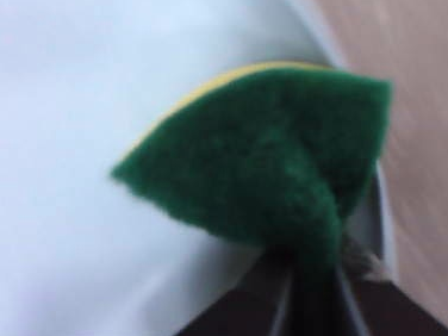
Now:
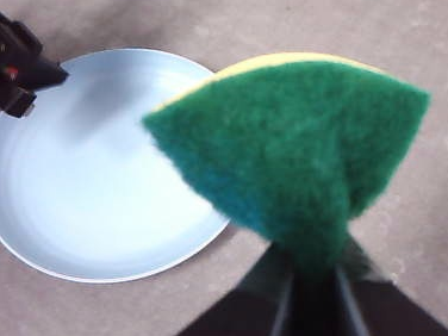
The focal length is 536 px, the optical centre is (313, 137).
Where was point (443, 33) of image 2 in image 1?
out of view
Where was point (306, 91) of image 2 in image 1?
moved
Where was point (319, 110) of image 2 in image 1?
moved
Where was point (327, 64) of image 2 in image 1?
moved
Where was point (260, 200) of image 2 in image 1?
moved
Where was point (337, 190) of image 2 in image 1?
moved
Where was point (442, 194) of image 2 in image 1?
out of view
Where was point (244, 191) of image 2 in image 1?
moved
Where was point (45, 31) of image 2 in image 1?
out of view
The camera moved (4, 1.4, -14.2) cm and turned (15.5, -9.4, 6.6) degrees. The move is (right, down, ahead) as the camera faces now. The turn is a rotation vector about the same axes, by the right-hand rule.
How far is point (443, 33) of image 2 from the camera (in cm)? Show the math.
Same point in image 1: out of view, so can't triangulate
Estimated depth: about 53.8 cm
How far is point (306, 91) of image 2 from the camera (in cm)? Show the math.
Same point in image 1: it moved, so can't triangulate
Estimated depth: about 10.3 cm
